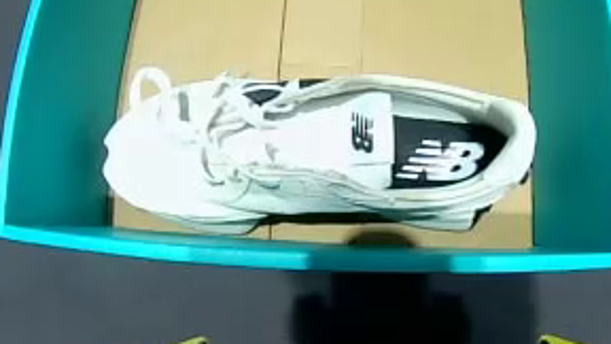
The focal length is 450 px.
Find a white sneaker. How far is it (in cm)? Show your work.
Pixel: (225, 153)
Opposite edges: (317, 212), (322, 81)
Span in the image = sqrt((322 - 317)**2 + (212 - 81)**2) = 131 px
True span ~ 7.5 cm
Distance = focal length * true span / span in the image = 450 * 7.5 / 131 = 25.8 cm
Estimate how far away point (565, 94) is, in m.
0.304
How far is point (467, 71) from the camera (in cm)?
36.5
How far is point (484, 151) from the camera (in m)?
0.304
